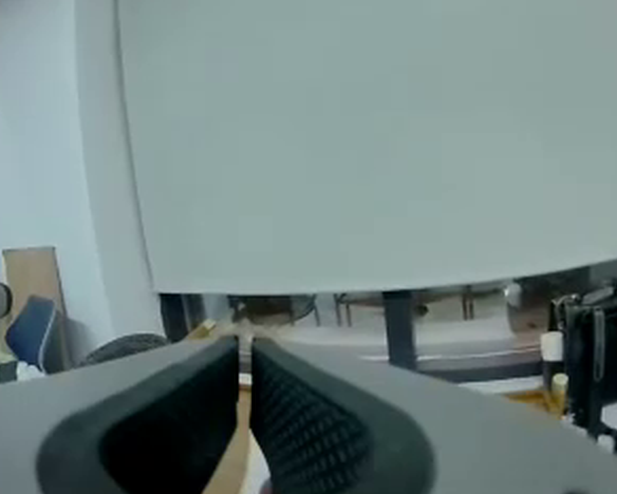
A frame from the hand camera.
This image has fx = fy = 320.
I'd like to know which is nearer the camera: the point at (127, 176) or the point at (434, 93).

the point at (434, 93)

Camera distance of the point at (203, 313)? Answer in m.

1.504 metres

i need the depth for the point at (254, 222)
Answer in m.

1.000 metres

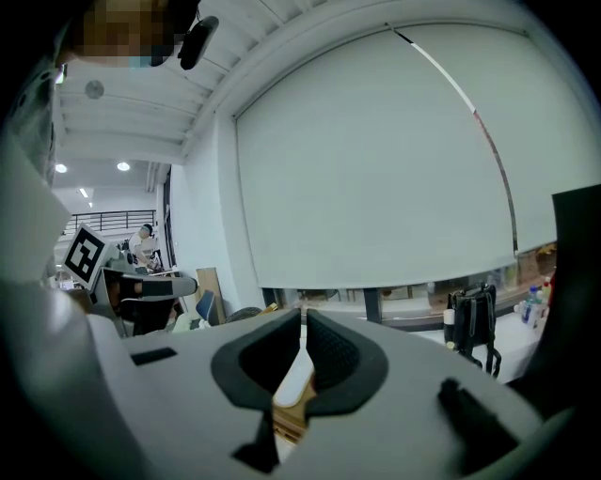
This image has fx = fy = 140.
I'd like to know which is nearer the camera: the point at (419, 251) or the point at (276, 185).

the point at (419, 251)

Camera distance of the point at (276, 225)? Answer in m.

1.023 metres

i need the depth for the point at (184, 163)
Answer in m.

1.745 metres

